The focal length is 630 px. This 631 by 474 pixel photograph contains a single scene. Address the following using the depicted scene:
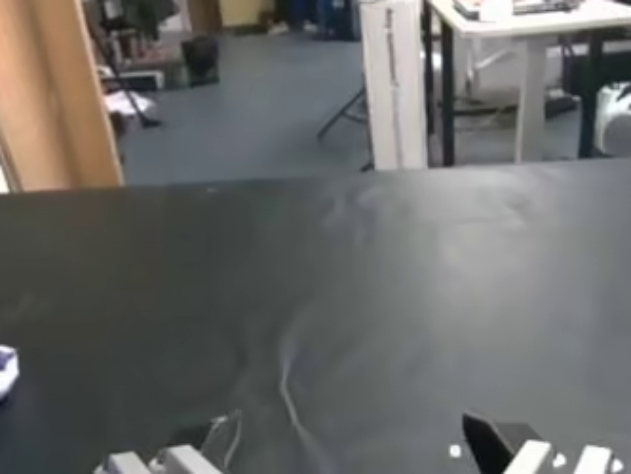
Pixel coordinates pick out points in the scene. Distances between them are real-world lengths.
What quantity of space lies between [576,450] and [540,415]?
25mm

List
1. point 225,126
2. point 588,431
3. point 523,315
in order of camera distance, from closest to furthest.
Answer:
1. point 588,431
2. point 523,315
3. point 225,126

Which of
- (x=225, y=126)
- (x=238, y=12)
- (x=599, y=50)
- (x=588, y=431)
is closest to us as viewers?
(x=588, y=431)

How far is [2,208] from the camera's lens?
0.650m

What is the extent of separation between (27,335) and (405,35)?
99.9cm

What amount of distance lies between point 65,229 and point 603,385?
1.552 feet

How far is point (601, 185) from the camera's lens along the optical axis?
1.764 feet

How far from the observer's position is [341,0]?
21.972ft

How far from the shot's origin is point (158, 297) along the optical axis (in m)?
0.451

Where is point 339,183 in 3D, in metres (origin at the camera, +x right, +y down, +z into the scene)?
(0.023, -0.050, 0.605)

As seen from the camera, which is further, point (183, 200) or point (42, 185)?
point (42, 185)

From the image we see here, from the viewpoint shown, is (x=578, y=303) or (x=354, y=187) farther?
(x=354, y=187)

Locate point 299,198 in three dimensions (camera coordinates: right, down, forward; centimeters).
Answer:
(-1.5, -3.4, 58.3)

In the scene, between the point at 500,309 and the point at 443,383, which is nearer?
the point at 443,383

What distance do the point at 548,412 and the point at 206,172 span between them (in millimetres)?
3077

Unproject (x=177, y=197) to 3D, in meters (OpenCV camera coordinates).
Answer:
(-0.136, -0.039, 0.624)

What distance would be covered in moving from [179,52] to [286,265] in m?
5.477

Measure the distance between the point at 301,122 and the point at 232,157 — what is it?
650 mm

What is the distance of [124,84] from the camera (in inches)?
182.56

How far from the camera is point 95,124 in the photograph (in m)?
2.276

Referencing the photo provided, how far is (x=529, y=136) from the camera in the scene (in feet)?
4.822

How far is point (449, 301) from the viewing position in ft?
1.322

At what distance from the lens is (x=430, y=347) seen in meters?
0.361
